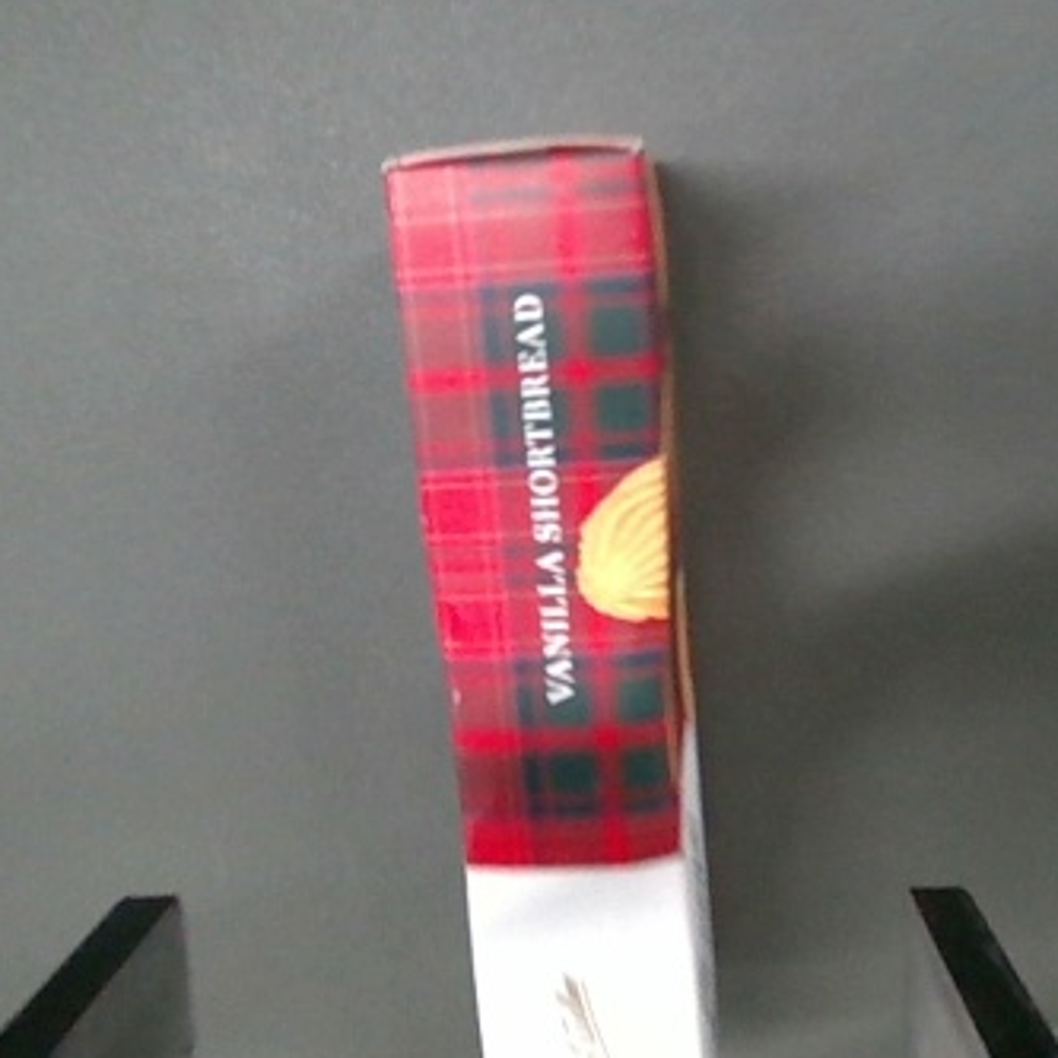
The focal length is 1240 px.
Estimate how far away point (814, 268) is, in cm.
28.6
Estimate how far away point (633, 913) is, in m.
0.216
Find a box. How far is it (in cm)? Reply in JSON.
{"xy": [532, 236], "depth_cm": 18.7}
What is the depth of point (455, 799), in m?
0.322
